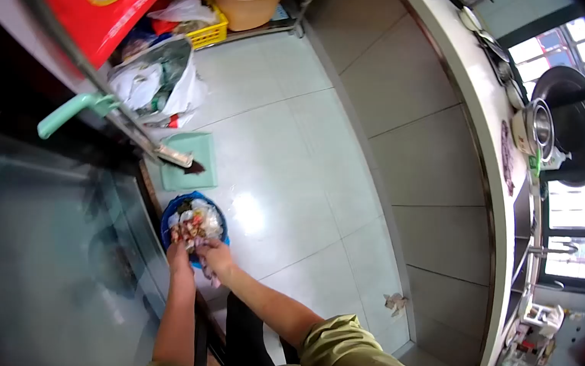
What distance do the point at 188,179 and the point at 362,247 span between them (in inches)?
38.29

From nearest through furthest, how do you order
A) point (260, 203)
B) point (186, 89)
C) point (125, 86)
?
point (125, 86) < point (186, 89) < point (260, 203)

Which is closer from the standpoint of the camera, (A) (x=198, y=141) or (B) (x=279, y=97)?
(A) (x=198, y=141)

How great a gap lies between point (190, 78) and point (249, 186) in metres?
0.56

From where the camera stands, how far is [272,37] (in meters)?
1.14

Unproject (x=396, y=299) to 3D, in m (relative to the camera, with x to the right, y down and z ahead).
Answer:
(0.696, 0.742, 1.297)

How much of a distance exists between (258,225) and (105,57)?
3.077 ft

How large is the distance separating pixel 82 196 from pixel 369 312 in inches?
64.89

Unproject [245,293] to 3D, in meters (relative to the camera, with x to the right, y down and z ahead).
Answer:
(-0.078, 0.191, 0.371)

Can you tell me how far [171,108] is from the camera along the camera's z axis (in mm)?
777

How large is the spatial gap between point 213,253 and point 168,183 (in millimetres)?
657

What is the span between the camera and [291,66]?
45.65 inches

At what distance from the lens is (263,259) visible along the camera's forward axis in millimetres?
1123

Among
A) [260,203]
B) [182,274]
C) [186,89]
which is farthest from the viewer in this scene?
[260,203]

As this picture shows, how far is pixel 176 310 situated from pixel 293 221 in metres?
0.84

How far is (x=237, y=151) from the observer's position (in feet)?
3.51

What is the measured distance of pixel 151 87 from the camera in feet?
2.53

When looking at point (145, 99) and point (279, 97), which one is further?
point (279, 97)

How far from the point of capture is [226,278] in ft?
1.30

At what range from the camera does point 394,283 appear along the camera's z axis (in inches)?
51.53

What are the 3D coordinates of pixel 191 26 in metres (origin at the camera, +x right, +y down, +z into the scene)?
(-0.446, -0.736, 0.843)

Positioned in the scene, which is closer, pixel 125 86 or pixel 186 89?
pixel 125 86

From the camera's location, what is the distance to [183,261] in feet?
1.36
